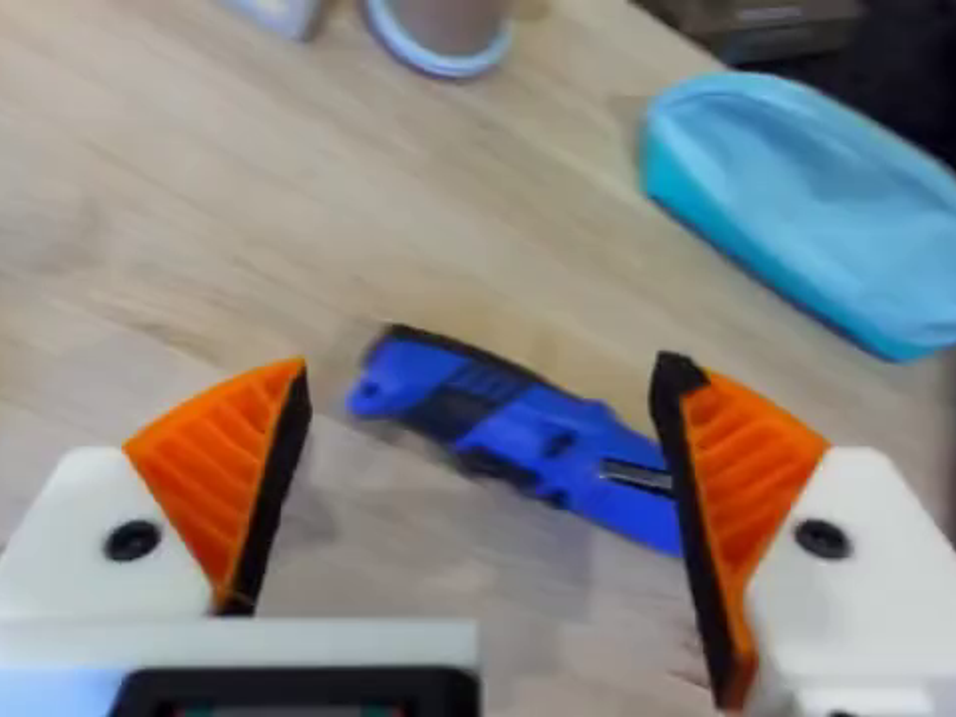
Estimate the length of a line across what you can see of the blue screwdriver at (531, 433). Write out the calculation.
Physical size ≈ 4.6 cm
Endpoints: (509, 482), (553, 386)
Size in the image = √((553 − 509)² + (482 − 386)²) = 106 px
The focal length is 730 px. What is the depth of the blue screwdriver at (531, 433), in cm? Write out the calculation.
Depth = focal length × physical size ÷ size in the image = 730 × 4.6 ÷ 106 = 31.7 cm
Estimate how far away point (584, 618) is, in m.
0.338
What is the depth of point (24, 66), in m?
0.304
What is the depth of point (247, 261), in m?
0.321
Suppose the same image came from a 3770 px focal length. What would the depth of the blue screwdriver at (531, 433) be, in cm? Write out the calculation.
Depth = focal length × physical size ÷ size in the image = 3770 × 4.6 ÷ 106 = 163.6 cm
